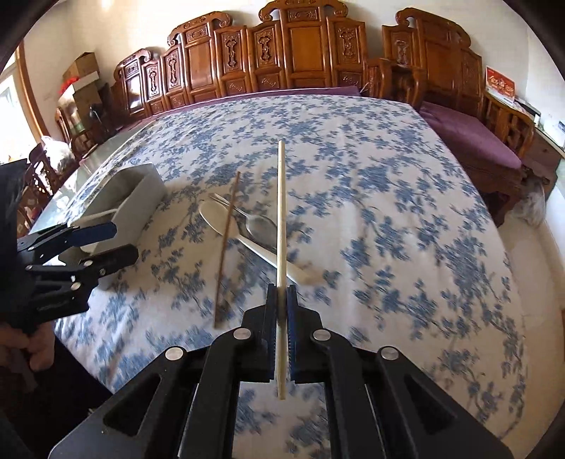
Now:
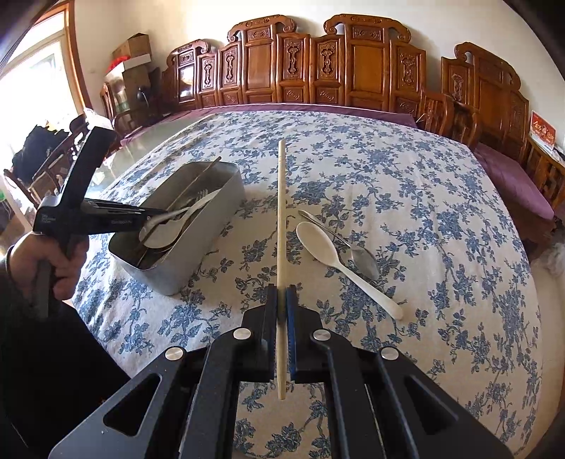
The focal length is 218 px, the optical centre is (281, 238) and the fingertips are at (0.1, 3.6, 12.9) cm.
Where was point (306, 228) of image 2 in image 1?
[210, 207]
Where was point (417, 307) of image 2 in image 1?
[325, 268]
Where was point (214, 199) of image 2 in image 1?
[129, 200]
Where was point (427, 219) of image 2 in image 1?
[345, 177]
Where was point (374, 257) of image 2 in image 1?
[275, 223]
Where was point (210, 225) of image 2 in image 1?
[130, 223]
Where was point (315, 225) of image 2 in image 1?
[220, 203]
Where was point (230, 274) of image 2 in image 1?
[147, 262]
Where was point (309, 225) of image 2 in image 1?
[214, 204]
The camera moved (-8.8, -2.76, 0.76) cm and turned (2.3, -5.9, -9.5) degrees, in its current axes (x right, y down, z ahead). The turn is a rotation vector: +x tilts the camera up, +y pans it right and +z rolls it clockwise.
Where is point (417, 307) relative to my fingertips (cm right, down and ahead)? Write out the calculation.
Match in image 1: (325, 268)
Lens distortion: too large to triangulate
Estimated depth ≈ 19.1 cm
Right of the camera ≈ 14.5 cm
Down from the camera ≈ 7.4 cm
From the fingertips = (right, down, depth) - fingertips = (14.5, 7.4, 19.1) - (0.1, 3.6, 12.9) = (14.4, 3.8, 6.2) cm
Between the fingers? no
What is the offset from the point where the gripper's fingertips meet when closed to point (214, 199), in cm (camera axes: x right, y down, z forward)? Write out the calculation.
Match in image 1: (129, 200)
Lens distortion: too large to triangulate
Estimated depth ≈ 26.0 cm
Right of the camera ≈ -8.3 cm
Down from the camera ≈ -4.9 cm
From the fingertips = (right, down, depth) - fingertips = (-8.3, -4.9, 26.0) - (0.1, 3.6, 12.9) = (-8.4, -8.5, 13.1) cm
Between the fingers? no
